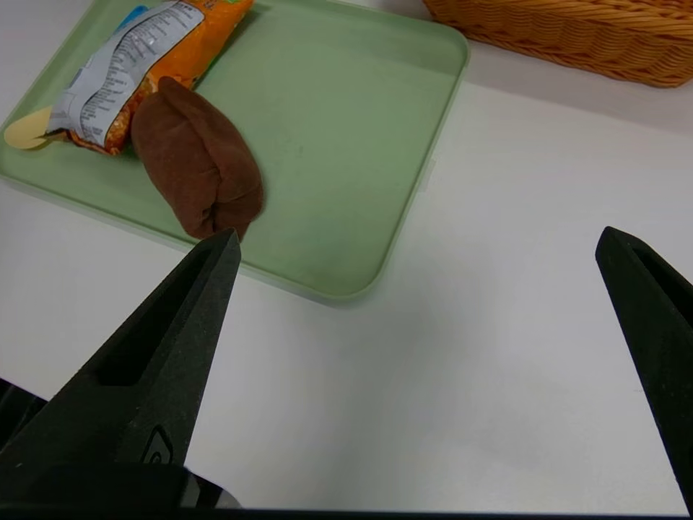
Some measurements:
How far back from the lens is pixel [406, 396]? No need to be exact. It's 32 cm away.
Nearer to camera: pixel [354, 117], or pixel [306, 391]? The closer one is pixel [306, 391].
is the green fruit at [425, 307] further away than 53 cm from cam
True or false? No green fruit in view, so I can't say.
